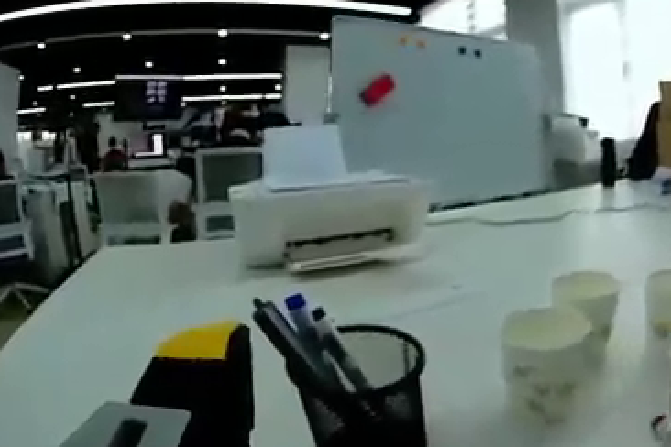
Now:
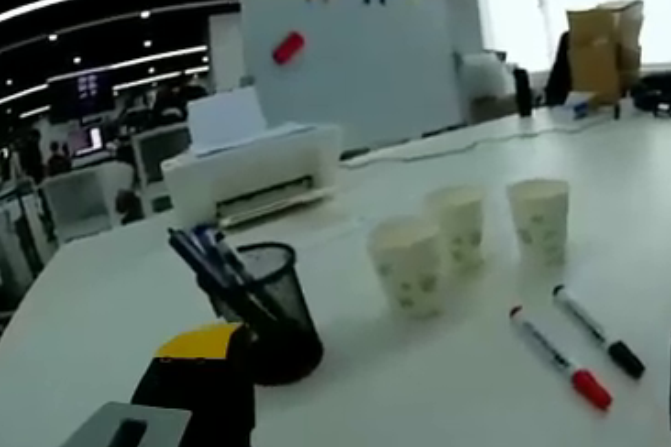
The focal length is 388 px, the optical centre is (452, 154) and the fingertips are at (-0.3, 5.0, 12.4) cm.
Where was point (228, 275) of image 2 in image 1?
[326, 364]
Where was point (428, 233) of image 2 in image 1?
[577, 335]
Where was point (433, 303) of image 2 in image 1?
[565, 408]
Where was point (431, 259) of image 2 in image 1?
[576, 363]
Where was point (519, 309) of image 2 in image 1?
[662, 419]
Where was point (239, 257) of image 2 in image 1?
[341, 342]
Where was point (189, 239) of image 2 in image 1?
[280, 313]
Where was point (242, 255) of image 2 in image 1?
[345, 339]
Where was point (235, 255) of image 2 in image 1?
[337, 339]
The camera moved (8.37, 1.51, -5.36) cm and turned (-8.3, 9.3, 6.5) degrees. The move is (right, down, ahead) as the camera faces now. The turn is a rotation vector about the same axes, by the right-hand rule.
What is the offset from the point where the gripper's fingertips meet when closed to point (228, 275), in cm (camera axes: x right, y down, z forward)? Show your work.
Same point in image 1: (326, 364)
Lens distortion: too large to triangulate
Depth by eye ≈ 27.2 cm
Right of the camera ≈ -18.7 cm
Down from the camera ≈ 10.1 cm
Offset = (right, down, depth) - fingertips = (-18.7, 10.1, 27.2) - (-0.3, 5.0, 12.4) = (-18.4, 5.1, 14.8) cm
Is that point where the fingertips would close? no
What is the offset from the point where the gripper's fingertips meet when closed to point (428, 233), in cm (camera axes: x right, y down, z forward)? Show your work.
Same point in image 1: (577, 335)
Lens distortion: too large to triangulate
Depth by eye ≈ 34.7 cm
Right of the camera = (x - centre x) × depth / focal length = (428 - 452) × 34.7 / 388 = -2.1 cm
Down from the camera = (y - centre y) × depth / focal length = (233 - 154) × 34.7 / 388 = 7.1 cm
Offset = (right, down, depth) - fingertips = (-2.1, 7.1, 34.7) - (-0.3, 5.0, 12.4) = (-1.8, 2.1, 22.3) cm
Is that point where the fingertips would close? no
